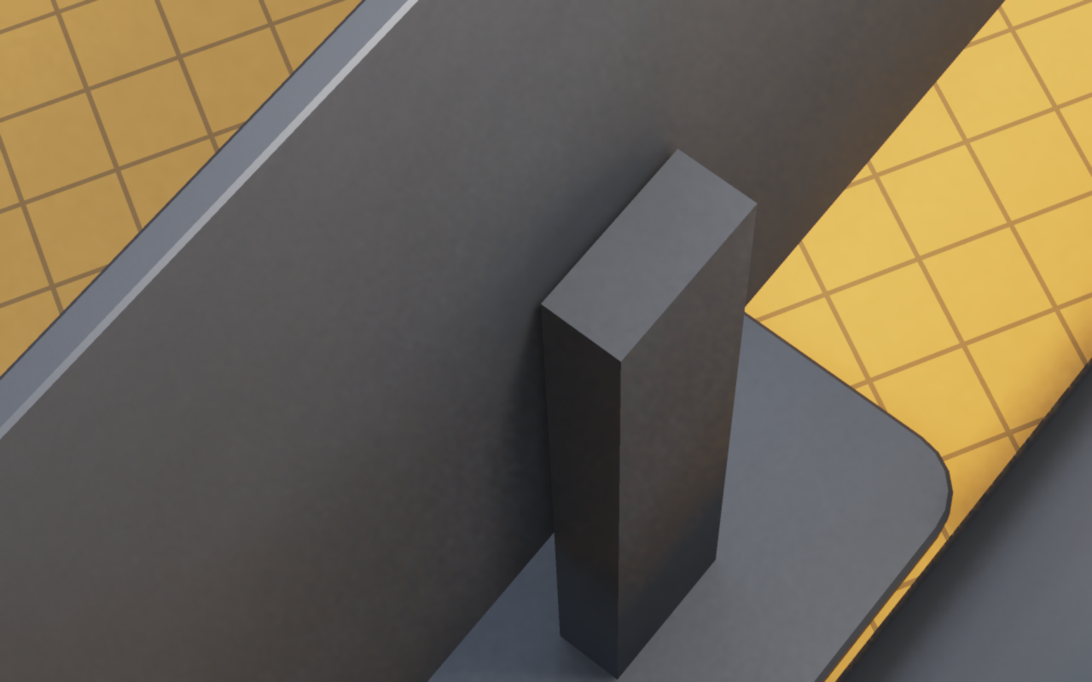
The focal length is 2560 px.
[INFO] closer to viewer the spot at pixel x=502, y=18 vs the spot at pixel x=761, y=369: spot at pixel x=502, y=18
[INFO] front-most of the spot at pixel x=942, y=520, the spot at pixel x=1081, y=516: spot at pixel x=1081, y=516
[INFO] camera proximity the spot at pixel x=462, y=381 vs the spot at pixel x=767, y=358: spot at pixel x=462, y=381
